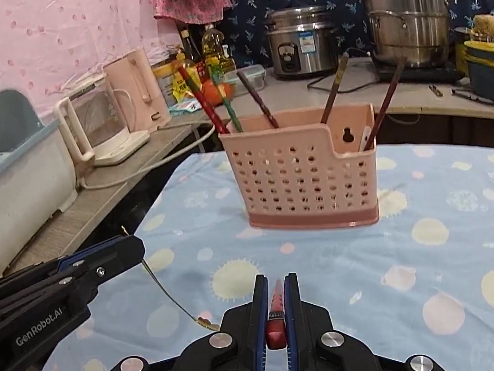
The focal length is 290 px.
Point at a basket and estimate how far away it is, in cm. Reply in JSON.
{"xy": [302, 175], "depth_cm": 34.3}
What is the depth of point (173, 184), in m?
0.588
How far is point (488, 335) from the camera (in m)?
0.207
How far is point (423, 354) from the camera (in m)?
0.223
